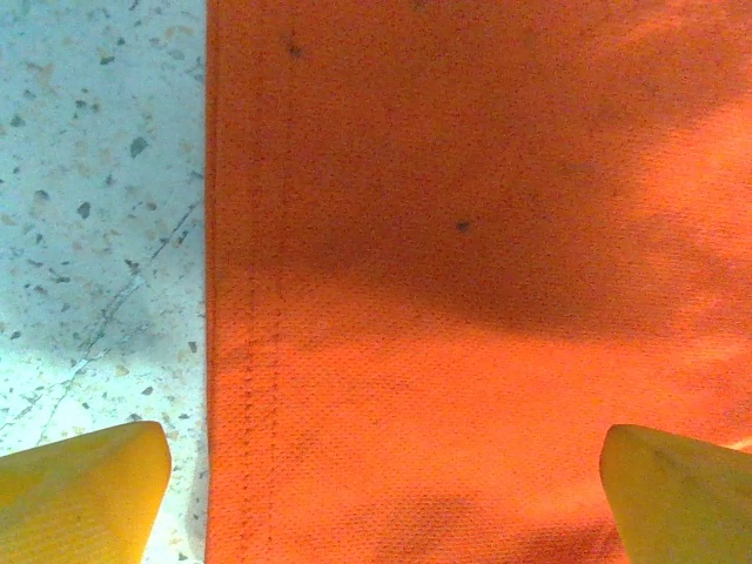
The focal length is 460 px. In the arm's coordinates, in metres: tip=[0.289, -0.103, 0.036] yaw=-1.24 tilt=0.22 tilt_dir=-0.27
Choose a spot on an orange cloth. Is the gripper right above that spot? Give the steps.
Orange cloth: at (478, 206)
Spot straight below the gripper: (370, 388)
Error right in the image: about 0.024 m
Error up in the image: about 0.046 m
Image right, in the arm's axes = (cos(yaw), sin(yaw)) = (cos(-1.24), sin(-1.24)) = (0.325, -0.946)
Image up, in the arm's axes = (-sin(yaw), cos(yaw)) = (0.946, 0.325)
Move = error right * image right + error up * image up = 0.024 * (0.325, -0.946) + 0.046 * (0.946, 0.325) = (0.051, -0.008) m
New position = tip + move = (0.289, -0.103) + (0.051, -0.008) = (0.340, -0.111) m
Length of the move = sqrt(0.051^2 + (-0.008)^2) = 0.052 m
Lined up (within 0.02 m)? 0.052 >= 0.02, so no
